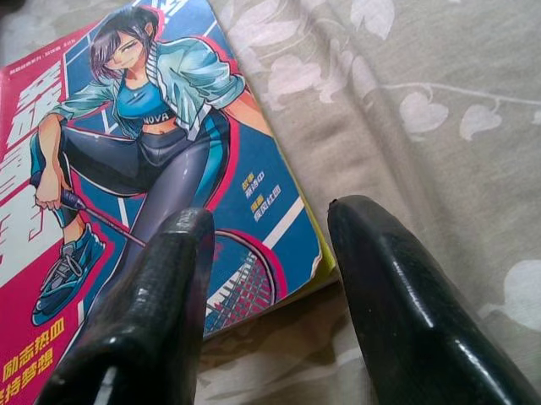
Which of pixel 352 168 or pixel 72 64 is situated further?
pixel 72 64

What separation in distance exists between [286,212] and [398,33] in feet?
0.327

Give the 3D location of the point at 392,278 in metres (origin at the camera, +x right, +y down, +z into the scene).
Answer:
(0.024, 0.015, 0.065)

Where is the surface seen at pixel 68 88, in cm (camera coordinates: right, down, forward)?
(-11.5, -6.3, 19.0)

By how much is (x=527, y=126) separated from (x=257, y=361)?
0.126 meters

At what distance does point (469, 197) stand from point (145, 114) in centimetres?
14.4

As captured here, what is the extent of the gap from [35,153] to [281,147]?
0.433ft

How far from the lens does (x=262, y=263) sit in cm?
11.8

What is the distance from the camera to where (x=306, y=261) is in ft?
0.371

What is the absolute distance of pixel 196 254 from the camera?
77 mm

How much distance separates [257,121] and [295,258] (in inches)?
2.48

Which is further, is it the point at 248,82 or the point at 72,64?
the point at 72,64

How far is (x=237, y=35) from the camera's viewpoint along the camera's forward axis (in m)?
0.178

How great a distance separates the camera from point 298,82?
0.507ft

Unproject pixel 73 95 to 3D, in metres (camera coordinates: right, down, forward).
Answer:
(-0.109, -0.057, 0.186)

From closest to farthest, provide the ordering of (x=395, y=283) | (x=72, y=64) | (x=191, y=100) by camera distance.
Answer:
(x=395, y=283)
(x=191, y=100)
(x=72, y=64)

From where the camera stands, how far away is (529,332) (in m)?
0.096

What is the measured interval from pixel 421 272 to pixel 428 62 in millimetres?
112

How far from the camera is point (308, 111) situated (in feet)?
0.478

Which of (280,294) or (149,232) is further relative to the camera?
(149,232)

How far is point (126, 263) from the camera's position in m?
0.135

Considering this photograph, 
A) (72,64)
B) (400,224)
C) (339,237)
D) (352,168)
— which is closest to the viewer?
(400,224)

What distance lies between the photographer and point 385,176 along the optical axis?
0.125 meters
